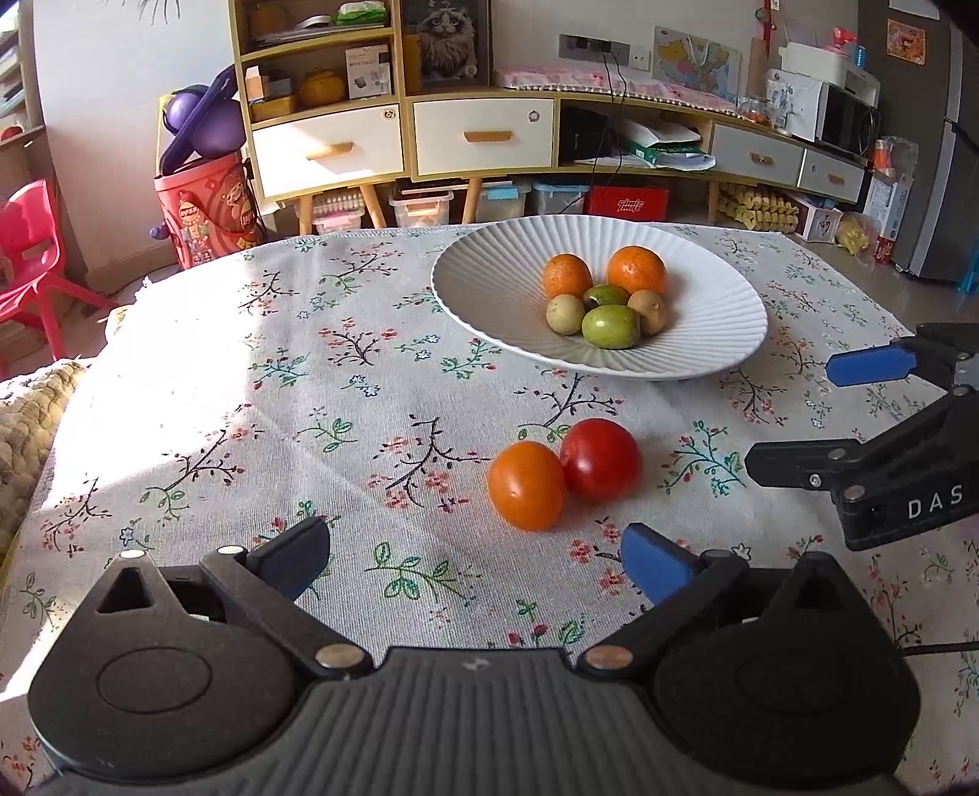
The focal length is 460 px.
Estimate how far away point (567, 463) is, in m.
0.191
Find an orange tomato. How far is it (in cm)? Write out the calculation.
Pixel: (526, 485)
Opposite edges: (526, 441), (526, 531)
Size in pixels = 531 − 441 = 90 px
Physical size ≈ 3.7 cm
Depth = focal length × physical size ÷ size in pixels = 460 × 3.7 ÷ 90 = 18.9 cm
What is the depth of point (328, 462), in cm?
21.3
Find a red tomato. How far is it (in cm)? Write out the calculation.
Pixel: (601, 459)
Opposite edges: (591, 418), (611, 501)
Size in pixels = √((611 − 591)² + (501 − 418)²) = 85 px
Physical size ≈ 3.7 cm
Depth = focal length × physical size ÷ size in pixels = 460 × 3.7 ÷ 85 = 20.0 cm
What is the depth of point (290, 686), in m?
0.051
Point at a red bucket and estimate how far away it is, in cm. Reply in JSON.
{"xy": [205, 205], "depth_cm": 92.1}
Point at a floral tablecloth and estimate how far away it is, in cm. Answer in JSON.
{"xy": [275, 392], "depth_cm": 24.9}
